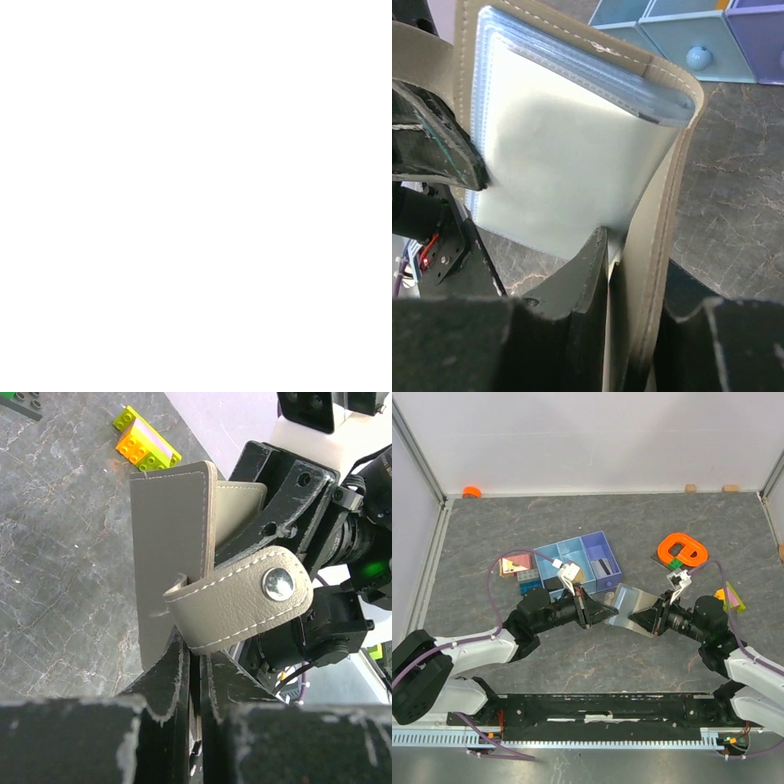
Prompt: In this picture, the pale blue-grey sleeves at pixel (557, 158) is left of the gripper or right?
Response: It's left for the pale blue-grey sleeves at pixel (557, 158).

